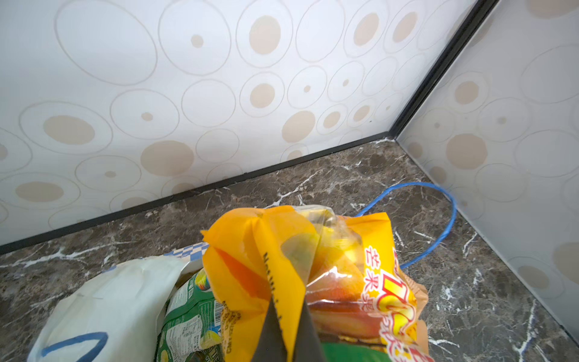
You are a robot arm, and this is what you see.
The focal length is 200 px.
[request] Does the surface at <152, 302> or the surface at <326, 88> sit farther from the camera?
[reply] The surface at <326, 88>.
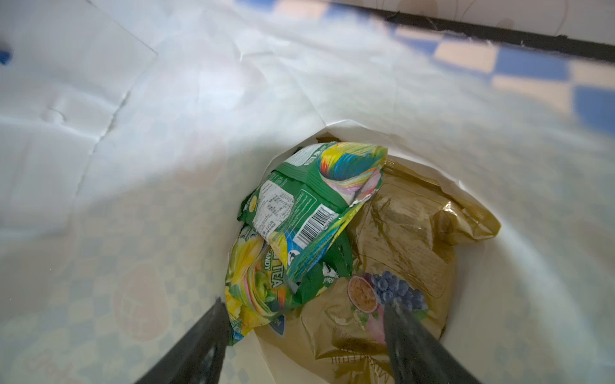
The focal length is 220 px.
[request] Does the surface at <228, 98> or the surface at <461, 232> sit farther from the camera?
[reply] The surface at <461, 232>.
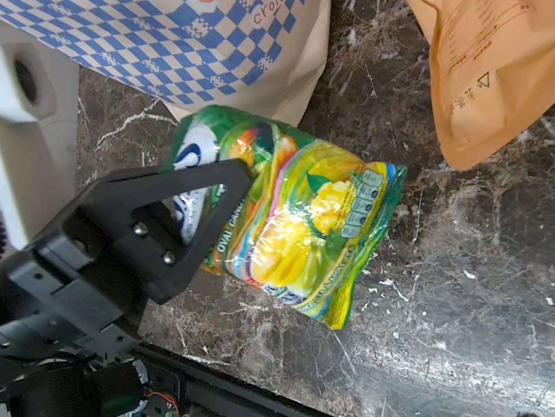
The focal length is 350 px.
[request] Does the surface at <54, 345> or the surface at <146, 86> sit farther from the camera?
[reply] The surface at <146, 86>.
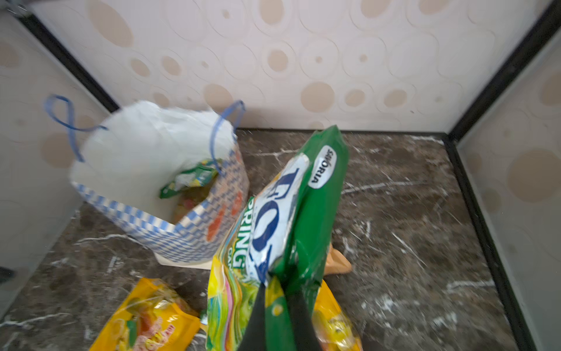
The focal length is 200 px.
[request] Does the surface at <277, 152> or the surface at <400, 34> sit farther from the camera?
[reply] The surface at <277, 152>.
